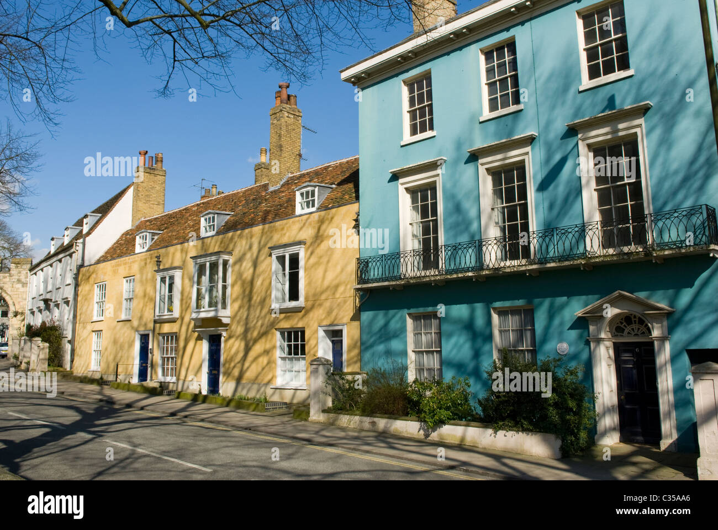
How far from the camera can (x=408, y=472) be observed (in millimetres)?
10055

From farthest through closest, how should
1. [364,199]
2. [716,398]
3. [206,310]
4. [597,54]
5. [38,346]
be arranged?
[38,346] > [206,310] > [364,199] > [597,54] > [716,398]

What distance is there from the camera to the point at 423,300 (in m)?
16.2

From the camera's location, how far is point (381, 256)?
1723 centimetres

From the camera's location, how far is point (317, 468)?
33.1 ft

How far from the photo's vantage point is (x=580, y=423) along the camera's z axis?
11.5 metres

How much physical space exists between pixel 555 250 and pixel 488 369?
3.49 meters

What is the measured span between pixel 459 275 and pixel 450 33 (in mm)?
7180

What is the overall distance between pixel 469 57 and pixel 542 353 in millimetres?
8711

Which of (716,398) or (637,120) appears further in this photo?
(637,120)

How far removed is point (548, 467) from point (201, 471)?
6427 mm

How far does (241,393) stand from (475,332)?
11.0 metres

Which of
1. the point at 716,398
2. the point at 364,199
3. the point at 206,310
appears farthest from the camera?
the point at 206,310

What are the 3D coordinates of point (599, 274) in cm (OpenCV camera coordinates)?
(556, 21, 1277)

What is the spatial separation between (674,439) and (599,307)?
306 centimetres

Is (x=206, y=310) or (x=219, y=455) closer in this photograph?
(x=219, y=455)

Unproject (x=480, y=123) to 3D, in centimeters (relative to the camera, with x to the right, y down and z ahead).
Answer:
(343, -399, 1556)

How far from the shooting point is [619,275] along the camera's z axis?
12.5m

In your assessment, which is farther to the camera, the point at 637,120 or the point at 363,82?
the point at 363,82

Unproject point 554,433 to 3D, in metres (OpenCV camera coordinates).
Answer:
(4.02, 3.46, 11.33)

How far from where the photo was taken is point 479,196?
15.2 metres

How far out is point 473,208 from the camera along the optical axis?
1537 centimetres

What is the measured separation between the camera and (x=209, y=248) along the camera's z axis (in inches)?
967
